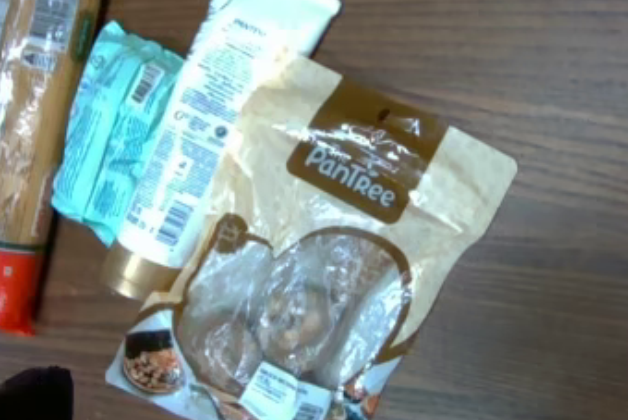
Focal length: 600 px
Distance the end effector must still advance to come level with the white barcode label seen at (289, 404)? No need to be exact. 0.18 metres ahead.
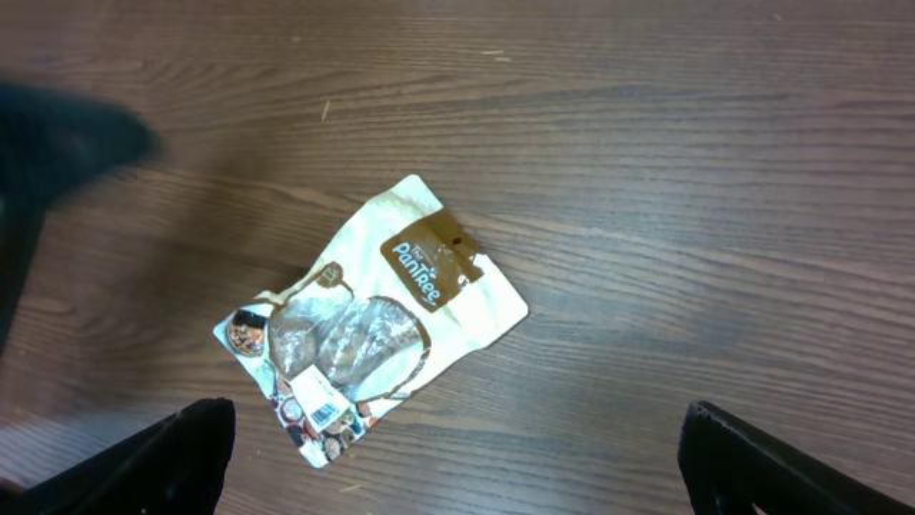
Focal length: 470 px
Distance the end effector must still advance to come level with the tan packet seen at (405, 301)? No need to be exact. 0.25 metres ahead.
